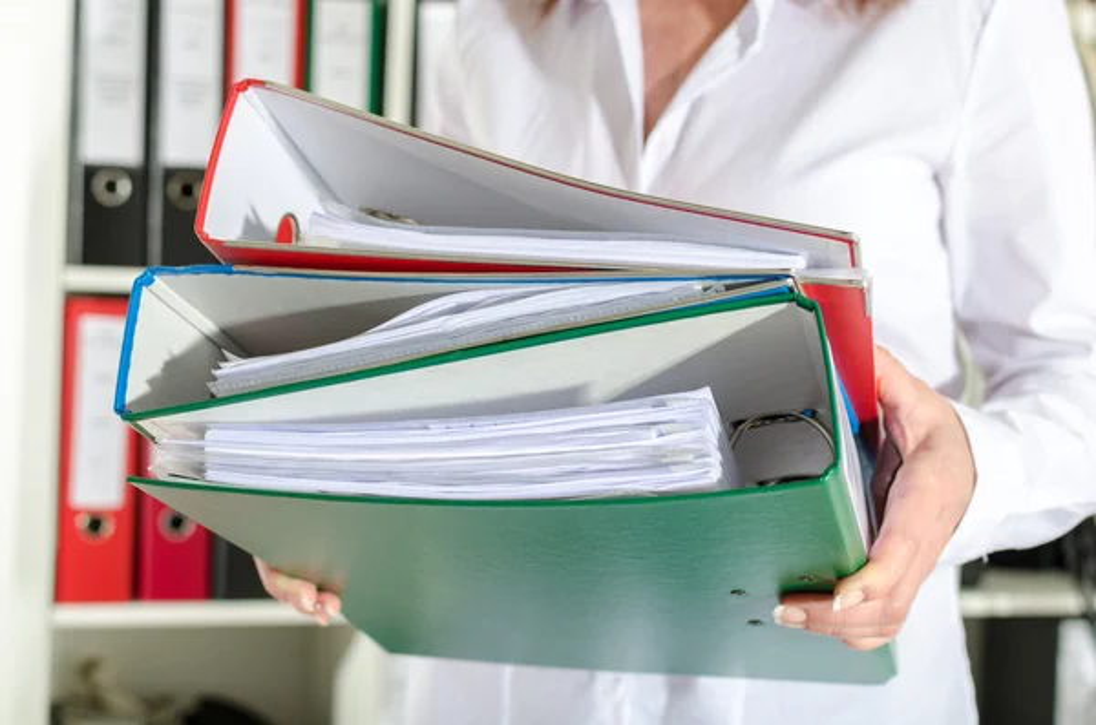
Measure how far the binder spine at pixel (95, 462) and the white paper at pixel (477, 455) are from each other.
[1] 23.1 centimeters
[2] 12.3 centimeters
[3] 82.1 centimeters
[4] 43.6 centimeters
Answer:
[3]
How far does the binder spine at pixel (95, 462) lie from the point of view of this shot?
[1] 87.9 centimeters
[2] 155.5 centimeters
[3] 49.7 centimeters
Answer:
[2]
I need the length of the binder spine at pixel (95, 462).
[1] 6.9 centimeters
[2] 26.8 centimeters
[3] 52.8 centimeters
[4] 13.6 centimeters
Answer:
[2]
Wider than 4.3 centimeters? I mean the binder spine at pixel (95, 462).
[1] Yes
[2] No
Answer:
[1]
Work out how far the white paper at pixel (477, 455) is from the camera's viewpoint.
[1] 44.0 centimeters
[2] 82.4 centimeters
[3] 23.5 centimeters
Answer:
[2]
